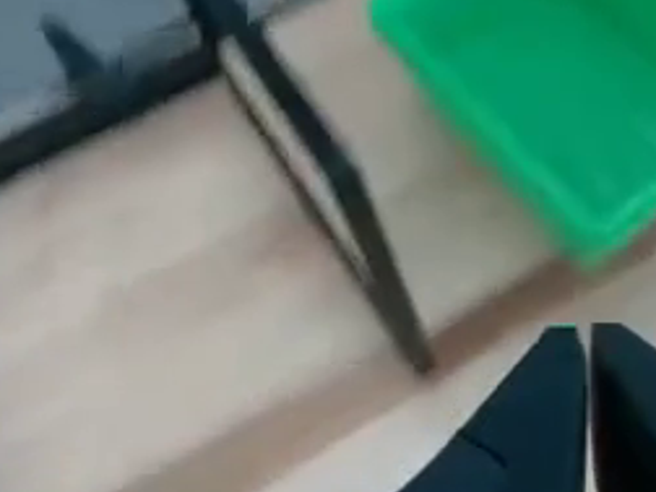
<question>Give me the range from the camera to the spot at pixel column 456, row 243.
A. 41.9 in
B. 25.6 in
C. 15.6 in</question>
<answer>C</answer>
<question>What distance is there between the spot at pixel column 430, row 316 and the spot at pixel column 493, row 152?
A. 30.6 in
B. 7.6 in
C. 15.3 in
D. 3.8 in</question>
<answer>D</answer>
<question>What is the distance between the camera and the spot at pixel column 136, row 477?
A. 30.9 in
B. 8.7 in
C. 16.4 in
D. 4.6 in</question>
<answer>C</answer>
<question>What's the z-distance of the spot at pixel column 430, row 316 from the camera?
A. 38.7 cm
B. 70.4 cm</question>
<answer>A</answer>
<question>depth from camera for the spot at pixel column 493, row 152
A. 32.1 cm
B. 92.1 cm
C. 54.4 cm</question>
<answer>A</answer>
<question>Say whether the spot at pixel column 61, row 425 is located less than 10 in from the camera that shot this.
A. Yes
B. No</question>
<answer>B</answer>
